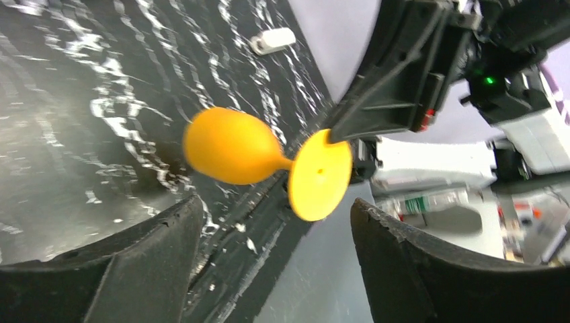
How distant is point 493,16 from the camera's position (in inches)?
9.44

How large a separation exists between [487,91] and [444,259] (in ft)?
0.996

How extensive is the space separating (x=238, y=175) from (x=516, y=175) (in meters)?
0.462

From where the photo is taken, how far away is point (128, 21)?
0.358 metres

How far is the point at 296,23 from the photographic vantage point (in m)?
0.688

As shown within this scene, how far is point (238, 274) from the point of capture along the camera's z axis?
1.399 feet

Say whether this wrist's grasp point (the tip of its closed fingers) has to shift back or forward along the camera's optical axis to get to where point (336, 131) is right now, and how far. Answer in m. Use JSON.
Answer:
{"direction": "forward", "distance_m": 0.071}

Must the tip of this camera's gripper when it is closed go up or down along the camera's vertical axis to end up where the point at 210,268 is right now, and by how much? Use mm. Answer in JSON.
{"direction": "down", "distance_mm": 123}

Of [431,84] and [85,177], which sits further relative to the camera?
[85,177]

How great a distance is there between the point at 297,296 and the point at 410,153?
1.057ft

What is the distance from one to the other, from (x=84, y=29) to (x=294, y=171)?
11.53 inches

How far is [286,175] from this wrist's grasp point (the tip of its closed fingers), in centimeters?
40.9

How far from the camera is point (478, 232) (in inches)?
103.94

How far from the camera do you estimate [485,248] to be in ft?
8.243

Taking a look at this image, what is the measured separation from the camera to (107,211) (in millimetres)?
303

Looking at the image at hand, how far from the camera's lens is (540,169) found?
1.414ft

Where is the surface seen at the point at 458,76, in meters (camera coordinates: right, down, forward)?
(0.161, -0.080, 0.260)

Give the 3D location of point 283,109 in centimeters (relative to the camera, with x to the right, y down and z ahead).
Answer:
(0.7, -11.1, 58.6)

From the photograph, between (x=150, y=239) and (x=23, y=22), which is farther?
(x=23, y=22)

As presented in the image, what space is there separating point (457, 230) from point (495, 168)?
2.688m

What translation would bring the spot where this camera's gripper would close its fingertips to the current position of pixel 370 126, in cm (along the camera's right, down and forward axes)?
(7.9, -5.0, 9.5)

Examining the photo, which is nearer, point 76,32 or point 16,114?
point 16,114

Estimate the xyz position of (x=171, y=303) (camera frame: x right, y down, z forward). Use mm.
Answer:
(-38, 48, 101)

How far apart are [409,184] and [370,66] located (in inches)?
27.56

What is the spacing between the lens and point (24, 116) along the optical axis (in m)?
0.262

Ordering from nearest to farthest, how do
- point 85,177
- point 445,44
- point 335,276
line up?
point 445,44, point 85,177, point 335,276

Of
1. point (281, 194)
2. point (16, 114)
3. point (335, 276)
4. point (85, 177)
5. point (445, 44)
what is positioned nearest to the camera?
point (445, 44)
